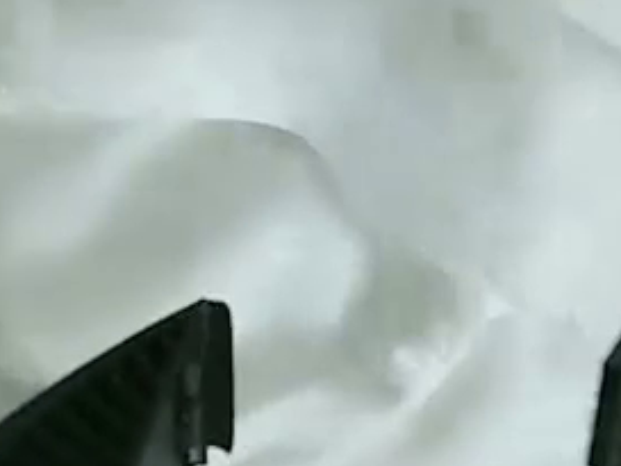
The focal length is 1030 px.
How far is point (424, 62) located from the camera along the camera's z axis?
0.172 meters

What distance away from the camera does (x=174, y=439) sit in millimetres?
118

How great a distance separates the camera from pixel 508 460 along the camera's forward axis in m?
0.214

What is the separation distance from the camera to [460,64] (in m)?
0.172

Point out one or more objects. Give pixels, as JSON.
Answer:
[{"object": "white shirt", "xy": [228, 80]}]

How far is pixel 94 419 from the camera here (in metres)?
0.110

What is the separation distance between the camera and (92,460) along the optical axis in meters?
0.103

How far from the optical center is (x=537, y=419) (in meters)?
0.213

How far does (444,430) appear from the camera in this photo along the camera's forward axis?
207 mm
